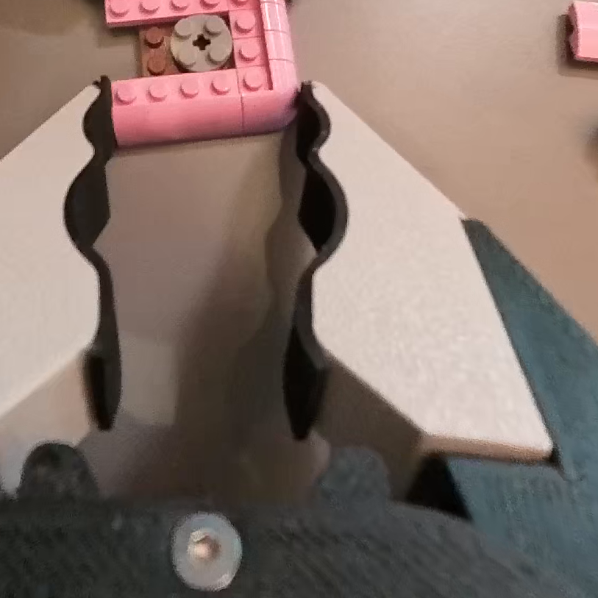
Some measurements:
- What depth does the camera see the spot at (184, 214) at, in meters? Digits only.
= 0.145
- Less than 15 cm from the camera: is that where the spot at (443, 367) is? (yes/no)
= yes
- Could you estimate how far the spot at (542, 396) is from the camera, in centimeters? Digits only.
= 7.7
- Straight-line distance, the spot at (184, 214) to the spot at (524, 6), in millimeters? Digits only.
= 110
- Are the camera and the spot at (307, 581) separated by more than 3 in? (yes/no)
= no
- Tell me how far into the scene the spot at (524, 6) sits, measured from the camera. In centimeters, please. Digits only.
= 15.9
